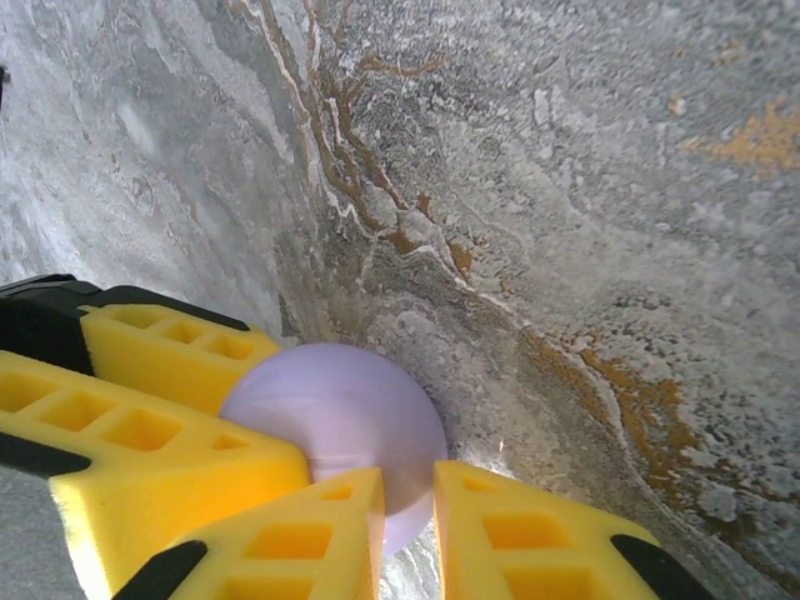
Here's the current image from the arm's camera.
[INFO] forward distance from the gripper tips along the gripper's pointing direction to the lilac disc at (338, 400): 0.7cm
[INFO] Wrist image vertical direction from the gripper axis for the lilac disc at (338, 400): Up
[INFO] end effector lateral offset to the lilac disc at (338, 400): 1.3cm left
